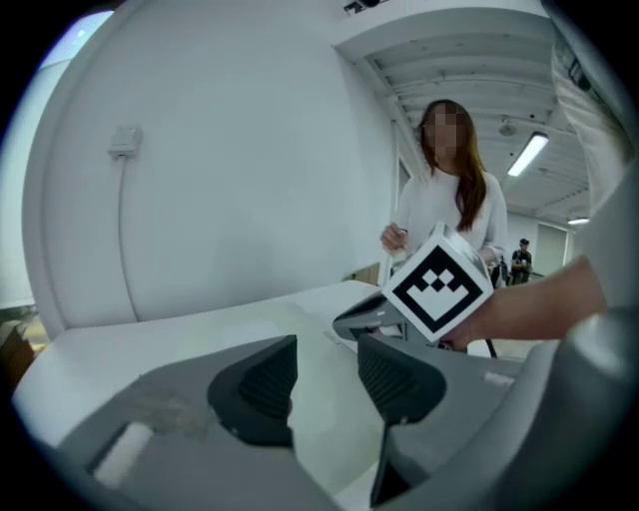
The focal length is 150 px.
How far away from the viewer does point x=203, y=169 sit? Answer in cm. About 34.7 cm from the camera.
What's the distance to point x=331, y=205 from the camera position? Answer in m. I'd say 0.798 m.
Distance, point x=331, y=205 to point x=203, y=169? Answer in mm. I get 614 mm.
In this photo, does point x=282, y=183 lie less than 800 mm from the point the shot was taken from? Yes
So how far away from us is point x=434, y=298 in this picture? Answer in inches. Close to 3.8 in.
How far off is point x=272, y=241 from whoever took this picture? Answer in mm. It's about 573 mm away.
